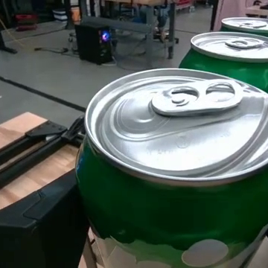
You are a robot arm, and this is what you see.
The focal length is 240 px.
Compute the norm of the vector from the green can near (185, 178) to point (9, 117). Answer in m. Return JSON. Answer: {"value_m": 2.458}
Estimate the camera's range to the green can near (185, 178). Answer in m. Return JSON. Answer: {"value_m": 0.054}
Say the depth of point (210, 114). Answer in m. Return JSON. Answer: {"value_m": 0.067}
